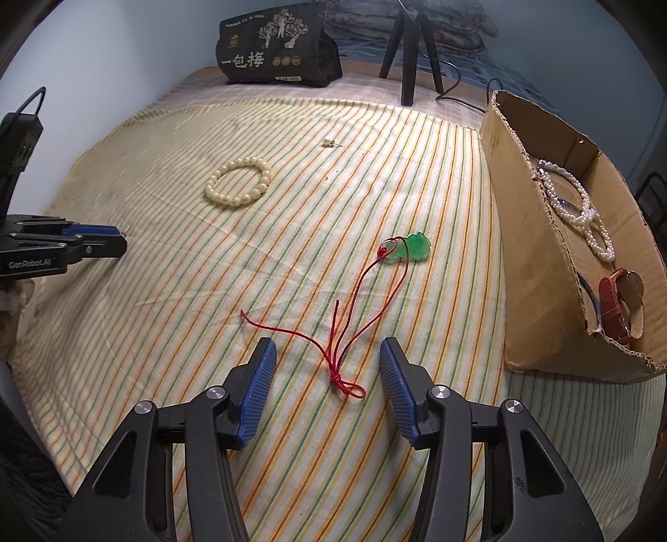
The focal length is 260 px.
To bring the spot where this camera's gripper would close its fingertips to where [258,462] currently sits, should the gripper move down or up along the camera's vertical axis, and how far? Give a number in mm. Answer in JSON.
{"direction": "down", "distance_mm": 51}

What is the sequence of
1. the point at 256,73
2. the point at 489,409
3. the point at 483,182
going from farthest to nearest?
the point at 256,73 > the point at 483,182 > the point at 489,409

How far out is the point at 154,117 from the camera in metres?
0.315

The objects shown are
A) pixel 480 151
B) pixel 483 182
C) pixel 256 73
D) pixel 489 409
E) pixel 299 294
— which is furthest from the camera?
pixel 256 73

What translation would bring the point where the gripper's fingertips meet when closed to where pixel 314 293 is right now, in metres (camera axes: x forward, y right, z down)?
(0.008, -0.009, -0.028)

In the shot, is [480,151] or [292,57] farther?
[292,57]

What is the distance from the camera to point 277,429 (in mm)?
104

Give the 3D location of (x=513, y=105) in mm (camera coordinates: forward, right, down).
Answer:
(171, 196, -181)

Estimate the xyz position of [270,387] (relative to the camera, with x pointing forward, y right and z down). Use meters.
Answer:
(0.114, -0.028, 0.053)

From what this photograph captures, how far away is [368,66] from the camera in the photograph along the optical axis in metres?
0.377

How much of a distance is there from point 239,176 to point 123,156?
0.821ft

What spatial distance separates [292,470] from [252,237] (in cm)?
13.7

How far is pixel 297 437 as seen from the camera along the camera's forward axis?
0.102 metres

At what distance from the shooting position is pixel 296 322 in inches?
5.12

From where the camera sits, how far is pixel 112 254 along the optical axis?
0.510ft

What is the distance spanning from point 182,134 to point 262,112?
0.365ft

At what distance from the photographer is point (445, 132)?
223mm

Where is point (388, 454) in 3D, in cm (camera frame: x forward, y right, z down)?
(9.5, 2.8, 8.1)

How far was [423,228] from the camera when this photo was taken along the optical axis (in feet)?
0.512

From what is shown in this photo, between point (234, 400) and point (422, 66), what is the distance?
757 millimetres

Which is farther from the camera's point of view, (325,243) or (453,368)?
(325,243)

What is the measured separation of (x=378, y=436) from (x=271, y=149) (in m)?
0.233

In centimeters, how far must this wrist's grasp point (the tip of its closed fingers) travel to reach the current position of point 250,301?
5.1

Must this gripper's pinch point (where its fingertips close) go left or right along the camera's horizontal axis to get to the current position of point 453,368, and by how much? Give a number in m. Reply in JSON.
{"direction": "right", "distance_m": 0.062}

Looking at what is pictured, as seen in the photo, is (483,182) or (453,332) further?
(483,182)

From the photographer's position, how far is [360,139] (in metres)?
0.213

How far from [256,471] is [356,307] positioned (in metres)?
0.099
